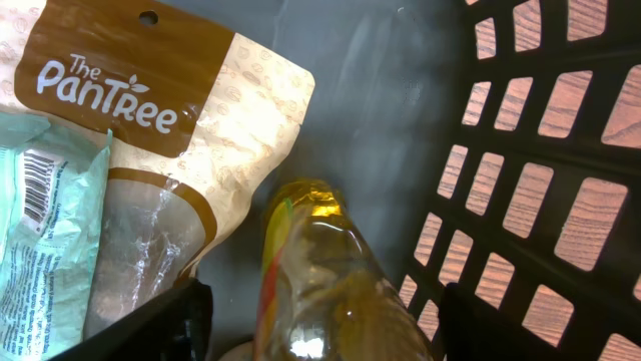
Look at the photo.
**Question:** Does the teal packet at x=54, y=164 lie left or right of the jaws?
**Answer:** left

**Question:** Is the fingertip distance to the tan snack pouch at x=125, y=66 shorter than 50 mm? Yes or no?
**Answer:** no

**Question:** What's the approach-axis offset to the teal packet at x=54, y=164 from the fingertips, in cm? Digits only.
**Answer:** 3.5

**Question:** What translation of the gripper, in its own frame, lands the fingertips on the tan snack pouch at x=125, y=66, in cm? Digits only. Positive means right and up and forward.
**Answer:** (-7.8, 5.7, 6.6)

